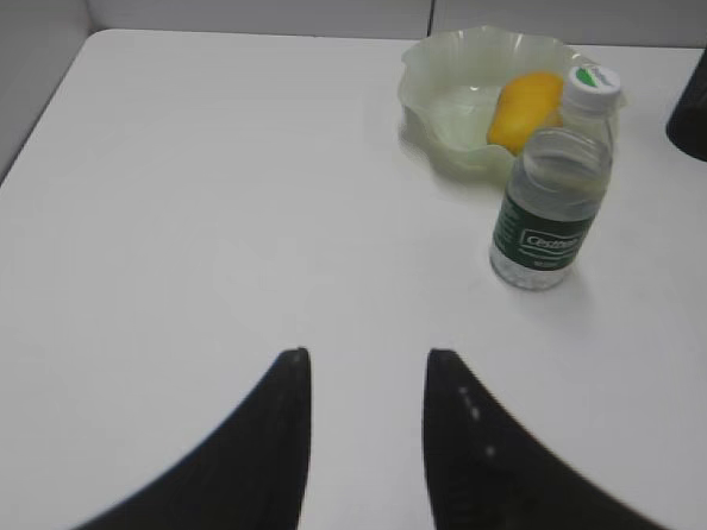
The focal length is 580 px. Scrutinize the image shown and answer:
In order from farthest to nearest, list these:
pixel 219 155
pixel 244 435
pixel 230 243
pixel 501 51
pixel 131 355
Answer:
pixel 501 51 > pixel 219 155 > pixel 230 243 > pixel 131 355 > pixel 244 435

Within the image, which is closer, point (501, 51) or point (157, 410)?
point (157, 410)

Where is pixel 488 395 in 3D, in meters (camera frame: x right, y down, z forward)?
(0.022, 0.021, 0.097)

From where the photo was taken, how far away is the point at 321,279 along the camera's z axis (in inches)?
17.41

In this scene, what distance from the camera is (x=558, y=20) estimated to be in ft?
2.216

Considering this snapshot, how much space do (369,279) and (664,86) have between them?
43.9 cm

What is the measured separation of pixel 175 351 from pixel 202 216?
0.127m

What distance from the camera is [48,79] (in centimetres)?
57.1

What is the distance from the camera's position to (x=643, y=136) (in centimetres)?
58.0

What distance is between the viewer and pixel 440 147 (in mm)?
506

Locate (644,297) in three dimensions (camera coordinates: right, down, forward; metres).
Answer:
(0.218, 0.024, 0.445)

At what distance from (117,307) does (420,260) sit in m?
0.226

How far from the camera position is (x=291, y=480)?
0.096 m

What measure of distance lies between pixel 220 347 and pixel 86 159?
24.1 centimetres

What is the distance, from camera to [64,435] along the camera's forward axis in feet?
1.174

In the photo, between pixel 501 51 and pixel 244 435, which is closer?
pixel 244 435

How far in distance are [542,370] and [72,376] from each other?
30.8 cm

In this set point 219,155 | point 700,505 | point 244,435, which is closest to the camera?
point 244,435

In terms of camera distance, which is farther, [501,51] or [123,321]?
[501,51]

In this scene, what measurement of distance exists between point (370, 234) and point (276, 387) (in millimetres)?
379

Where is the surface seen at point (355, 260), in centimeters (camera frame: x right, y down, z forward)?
(0.1, -0.3, 45.6)

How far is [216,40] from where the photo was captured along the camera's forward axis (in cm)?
66.4

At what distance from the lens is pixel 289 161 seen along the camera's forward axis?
53.1 cm
